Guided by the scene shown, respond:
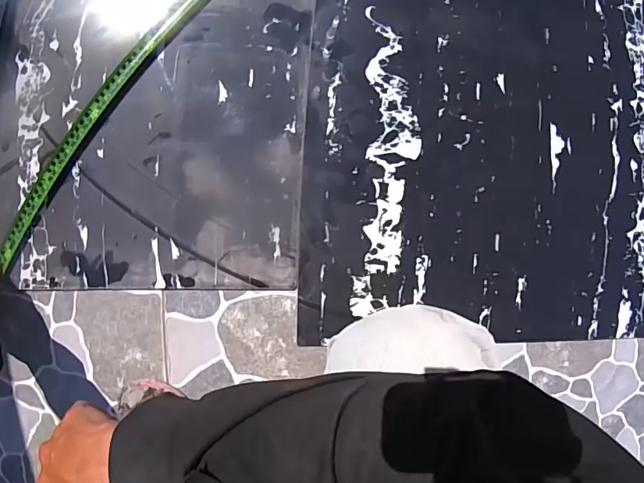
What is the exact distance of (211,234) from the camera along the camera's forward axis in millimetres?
556

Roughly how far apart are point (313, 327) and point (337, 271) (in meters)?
0.073

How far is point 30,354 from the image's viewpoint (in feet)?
1.797

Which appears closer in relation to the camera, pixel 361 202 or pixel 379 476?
pixel 379 476

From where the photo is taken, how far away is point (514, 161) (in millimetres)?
583

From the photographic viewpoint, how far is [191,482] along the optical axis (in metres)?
0.247

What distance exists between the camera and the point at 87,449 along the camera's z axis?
27.8 cm

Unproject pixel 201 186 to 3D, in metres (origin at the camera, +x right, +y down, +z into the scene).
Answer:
(-0.141, -0.066, 0.550)

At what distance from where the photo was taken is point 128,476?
0.257 metres

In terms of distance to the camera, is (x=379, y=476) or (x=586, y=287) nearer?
(x=379, y=476)

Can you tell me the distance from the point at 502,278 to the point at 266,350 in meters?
0.313

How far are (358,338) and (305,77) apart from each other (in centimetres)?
34.1

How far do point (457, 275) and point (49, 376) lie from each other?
55.3 centimetres

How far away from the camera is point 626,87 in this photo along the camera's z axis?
59.5cm

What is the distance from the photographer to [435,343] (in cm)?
32.6

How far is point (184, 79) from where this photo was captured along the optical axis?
1.748 feet

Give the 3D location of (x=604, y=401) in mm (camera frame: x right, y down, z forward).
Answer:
(446, 247, 640)

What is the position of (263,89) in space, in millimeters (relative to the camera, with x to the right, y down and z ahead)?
(-72, -179, 546)

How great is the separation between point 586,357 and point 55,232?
75.0 cm

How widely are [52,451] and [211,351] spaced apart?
0.921 feet
